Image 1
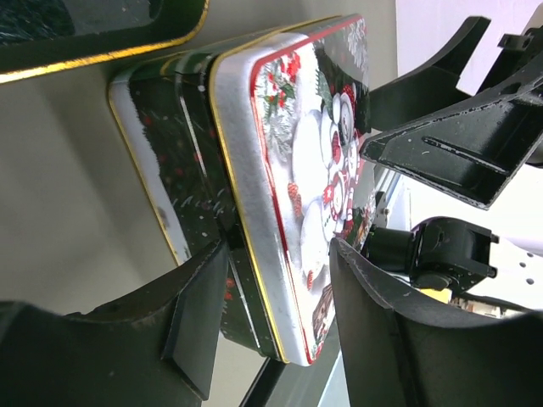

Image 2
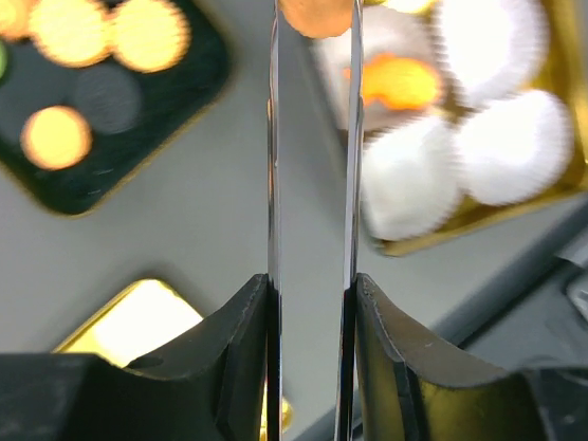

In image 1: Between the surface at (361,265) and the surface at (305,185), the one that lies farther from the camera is the surface at (305,185).
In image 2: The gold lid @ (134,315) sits 13.1 inches from the camera.
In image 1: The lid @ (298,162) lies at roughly 5.7 inches from the camera.
